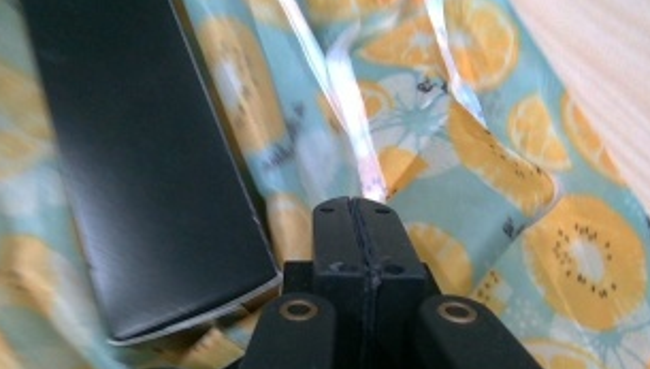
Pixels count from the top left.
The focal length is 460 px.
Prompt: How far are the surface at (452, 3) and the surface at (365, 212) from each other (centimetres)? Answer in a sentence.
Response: In the real scene, the surface at (452, 3) and the surface at (365, 212) are separated by 14.5 cm, point to point.

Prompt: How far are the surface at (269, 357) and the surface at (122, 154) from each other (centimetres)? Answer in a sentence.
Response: In the real scene, the surface at (269, 357) and the surface at (122, 154) are separated by 9.6 cm, point to point.

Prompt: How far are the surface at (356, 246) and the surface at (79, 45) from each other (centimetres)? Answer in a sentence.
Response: In the real scene, the surface at (356, 246) and the surface at (79, 45) are separated by 11.7 cm, point to point.

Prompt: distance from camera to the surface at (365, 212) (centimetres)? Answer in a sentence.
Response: The distance between the lens and the surface at (365, 212) is 10.2 cm.

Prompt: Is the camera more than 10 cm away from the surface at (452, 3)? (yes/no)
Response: Yes.

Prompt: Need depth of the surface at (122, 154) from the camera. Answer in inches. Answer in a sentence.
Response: The surface at (122, 154) lies at roughly 5.3 in from the camera.

